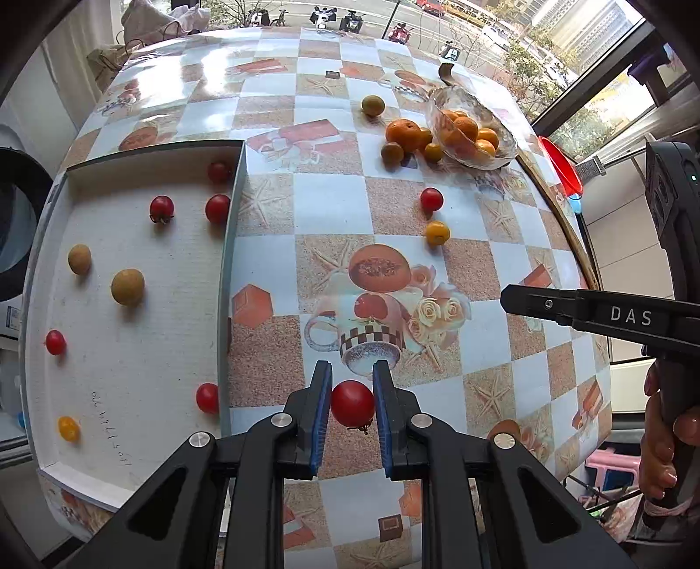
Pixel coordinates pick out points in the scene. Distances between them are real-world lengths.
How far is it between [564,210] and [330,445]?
470 millimetres

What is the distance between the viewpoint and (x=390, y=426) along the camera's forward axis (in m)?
0.078

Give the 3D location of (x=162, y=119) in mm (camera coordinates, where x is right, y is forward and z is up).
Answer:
(-219, 199, 206)

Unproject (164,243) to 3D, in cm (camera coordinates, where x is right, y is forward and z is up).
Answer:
(-15.0, 17.4, 4.5)

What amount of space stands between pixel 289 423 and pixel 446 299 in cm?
18.6

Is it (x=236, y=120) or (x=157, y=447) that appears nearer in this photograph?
(x=157, y=447)

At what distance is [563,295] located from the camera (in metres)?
0.113

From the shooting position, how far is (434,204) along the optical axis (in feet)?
0.763

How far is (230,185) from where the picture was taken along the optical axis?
19.9 cm

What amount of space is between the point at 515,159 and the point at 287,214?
0.363 m

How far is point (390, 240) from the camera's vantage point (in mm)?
227

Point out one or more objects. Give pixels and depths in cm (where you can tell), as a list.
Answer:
- yellow tomato (69,428)
- shallow white box (131,333): 15.1 cm
- red cherry tomato (352,403): 11.0 cm

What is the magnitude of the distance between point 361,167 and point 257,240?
12.3 centimetres

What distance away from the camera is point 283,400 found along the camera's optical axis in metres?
0.176

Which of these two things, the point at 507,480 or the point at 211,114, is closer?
the point at 507,480

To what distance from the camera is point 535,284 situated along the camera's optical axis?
26.6cm

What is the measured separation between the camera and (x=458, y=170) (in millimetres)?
276

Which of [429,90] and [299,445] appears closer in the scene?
[299,445]
